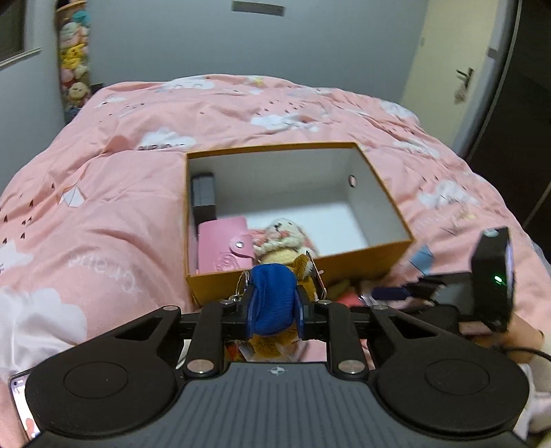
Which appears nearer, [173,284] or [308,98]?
[173,284]

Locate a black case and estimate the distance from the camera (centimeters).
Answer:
[204, 196], 38.1 centimeters

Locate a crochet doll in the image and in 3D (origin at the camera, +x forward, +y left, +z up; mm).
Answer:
[286,238], at (347, -12, -10)

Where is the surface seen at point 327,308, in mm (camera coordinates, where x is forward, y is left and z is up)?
(106, -22, -33)

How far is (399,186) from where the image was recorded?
479 millimetres

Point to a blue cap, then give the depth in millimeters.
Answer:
[271, 299], 138 millimeters

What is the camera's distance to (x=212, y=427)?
1.58 inches

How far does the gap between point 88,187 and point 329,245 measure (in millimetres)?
475

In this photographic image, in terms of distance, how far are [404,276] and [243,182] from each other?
12.44 inches

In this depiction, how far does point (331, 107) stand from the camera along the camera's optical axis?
1.040 metres

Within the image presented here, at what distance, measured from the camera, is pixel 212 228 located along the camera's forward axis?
1.205 feet

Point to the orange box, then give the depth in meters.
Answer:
[362, 265], 0.335 meters

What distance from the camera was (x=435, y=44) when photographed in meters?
1.680

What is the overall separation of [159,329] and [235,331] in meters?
0.032

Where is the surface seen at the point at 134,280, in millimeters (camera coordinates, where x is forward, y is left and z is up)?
(249, 157, -55)

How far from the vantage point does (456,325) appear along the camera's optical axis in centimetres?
17.1

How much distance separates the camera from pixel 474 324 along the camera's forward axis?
0.160 metres

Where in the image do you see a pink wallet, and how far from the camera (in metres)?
(224, 248), 0.349 metres

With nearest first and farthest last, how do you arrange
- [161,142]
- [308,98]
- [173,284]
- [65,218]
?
1. [173,284]
2. [65,218]
3. [161,142]
4. [308,98]

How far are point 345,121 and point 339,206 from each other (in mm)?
620

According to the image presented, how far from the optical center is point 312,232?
0.448m

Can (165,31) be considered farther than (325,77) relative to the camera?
No

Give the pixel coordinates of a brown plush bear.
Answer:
(276, 341)
